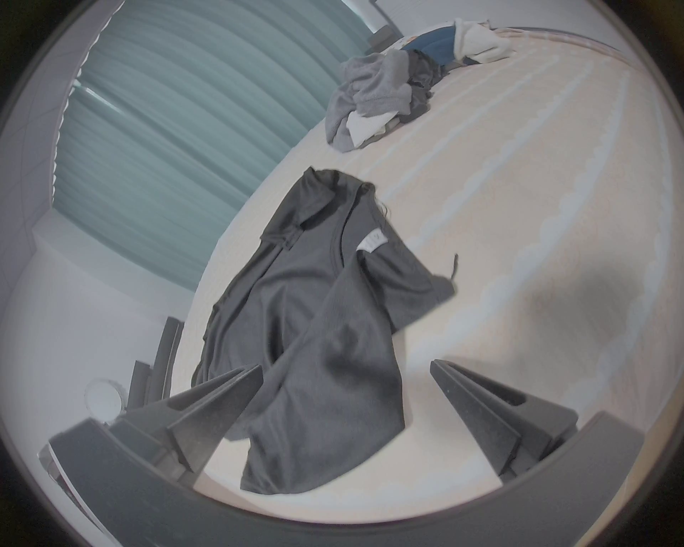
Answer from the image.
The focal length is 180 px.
| sensor-to-surface at (422, 387) distance | 0.09 m |
| straight-line distance the surface at (358, 147) to the surface at (354, 201) | 0.17 m |
| front-most of the surface at (387, 236), the surface at (480, 244) | the surface at (480, 244) |
| measured distance the surface at (420, 228) to the surface at (387, 236) | 0.03 m |
| deeper object, the surface at (358, 147) vs the surface at (420, 228) | the surface at (358, 147) |
| closest to lens, the surface at (354, 201) or the surface at (403, 214) | the surface at (403, 214) |
